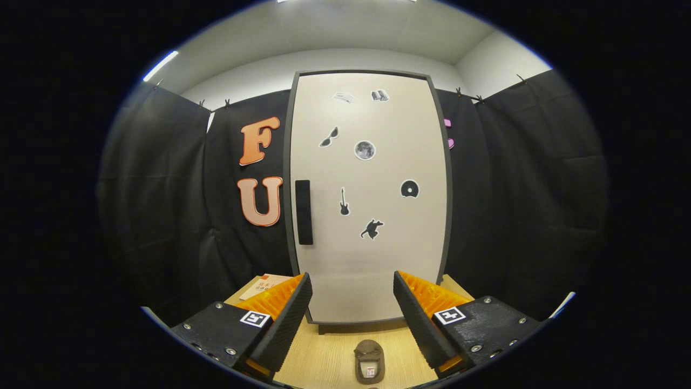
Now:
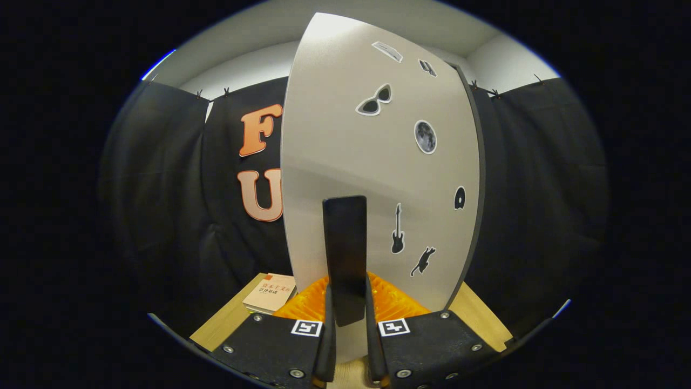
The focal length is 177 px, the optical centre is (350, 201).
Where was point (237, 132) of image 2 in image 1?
[237, 142]
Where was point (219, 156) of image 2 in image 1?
[220, 165]
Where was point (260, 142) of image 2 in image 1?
[259, 152]
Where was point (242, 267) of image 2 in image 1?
[239, 269]
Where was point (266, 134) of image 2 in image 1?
[265, 145]
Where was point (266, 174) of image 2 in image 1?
[265, 181]
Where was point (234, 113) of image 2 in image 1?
[234, 124]
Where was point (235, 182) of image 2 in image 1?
[235, 189]
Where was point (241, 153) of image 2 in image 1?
[240, 162]
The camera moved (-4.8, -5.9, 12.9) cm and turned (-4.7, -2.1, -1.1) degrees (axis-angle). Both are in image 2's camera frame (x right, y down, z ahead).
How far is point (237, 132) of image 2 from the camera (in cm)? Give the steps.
Match in image 1: (237, 142)
Lens distortion: too large to triangulate
Estimated depth ≈ 75.4 cm
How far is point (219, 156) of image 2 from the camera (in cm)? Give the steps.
Match in image 1: (220, 165)
Lens distortion: too large to triangulate
Estimated depth ≈ 76.3 cm
